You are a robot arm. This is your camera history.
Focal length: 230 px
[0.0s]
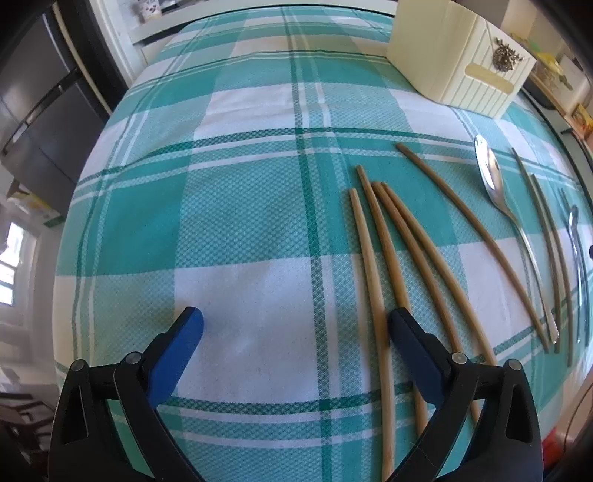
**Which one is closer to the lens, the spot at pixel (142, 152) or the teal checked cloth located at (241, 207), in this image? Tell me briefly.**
The teal checked cloth located at (241, 207), it seems.

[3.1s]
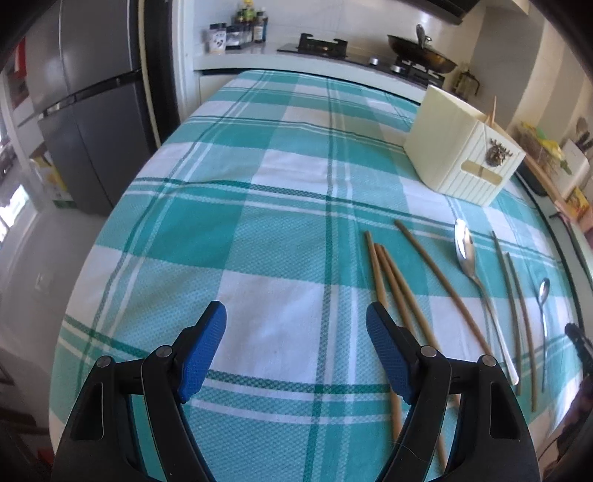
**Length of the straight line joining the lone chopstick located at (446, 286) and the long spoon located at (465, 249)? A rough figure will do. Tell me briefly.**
They're about 2 in apart.

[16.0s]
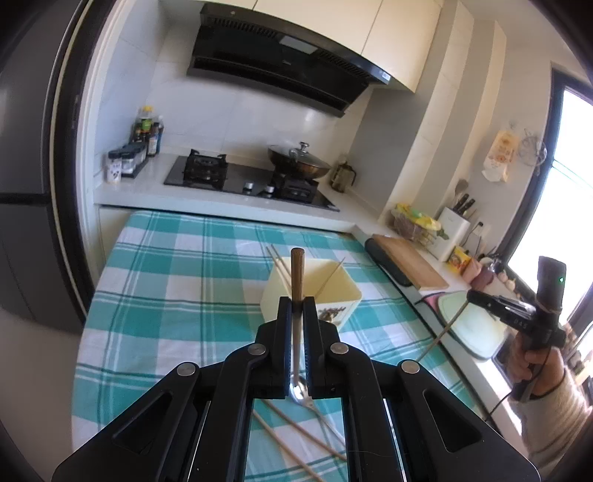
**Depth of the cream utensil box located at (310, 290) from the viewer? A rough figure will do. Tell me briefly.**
Roughly 19 in.

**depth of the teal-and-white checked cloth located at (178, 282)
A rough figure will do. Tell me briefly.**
Roughly 18 in.

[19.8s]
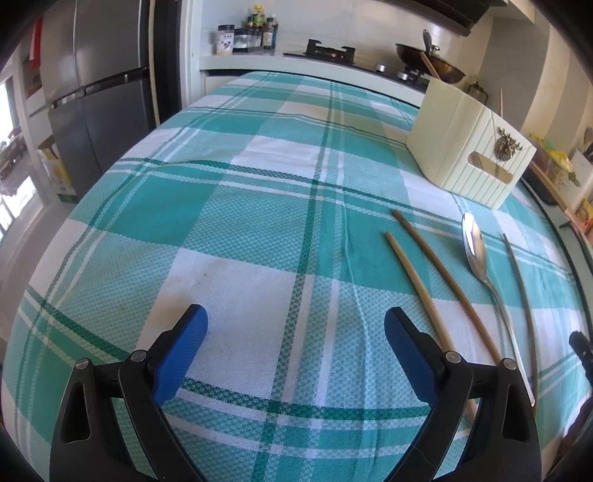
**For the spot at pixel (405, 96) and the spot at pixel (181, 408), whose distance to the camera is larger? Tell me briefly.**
The farther one is the spot at pixel (405, 96).

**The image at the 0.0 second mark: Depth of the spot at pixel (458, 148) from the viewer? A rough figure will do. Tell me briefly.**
Estimated at 6 in.

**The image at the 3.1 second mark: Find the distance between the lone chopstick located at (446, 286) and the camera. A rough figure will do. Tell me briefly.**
Somewhere near 7 in.

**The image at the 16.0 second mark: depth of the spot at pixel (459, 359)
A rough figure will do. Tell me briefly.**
I'd estimate 18 in.

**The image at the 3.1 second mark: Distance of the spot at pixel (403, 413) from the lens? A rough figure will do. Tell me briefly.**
The camera is 5 in from the spot at pixel (403, 413).

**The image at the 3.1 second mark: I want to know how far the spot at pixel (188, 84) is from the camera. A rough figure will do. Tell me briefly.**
About 21 in from the camera.

